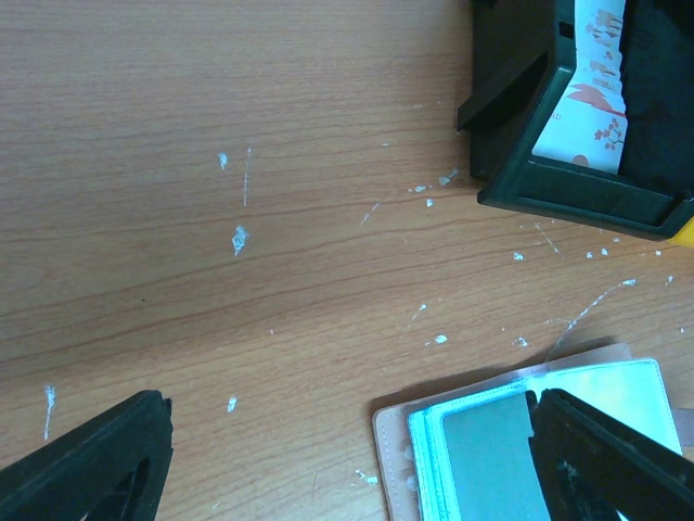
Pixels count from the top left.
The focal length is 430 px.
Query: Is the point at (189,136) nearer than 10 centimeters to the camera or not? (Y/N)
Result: N.
